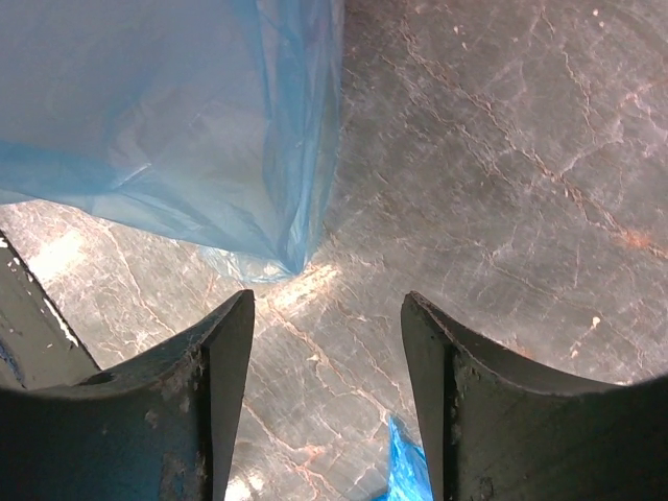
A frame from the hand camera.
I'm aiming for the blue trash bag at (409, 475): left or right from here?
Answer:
Right
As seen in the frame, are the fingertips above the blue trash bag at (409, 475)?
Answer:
Yes
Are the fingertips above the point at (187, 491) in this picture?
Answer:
Yes
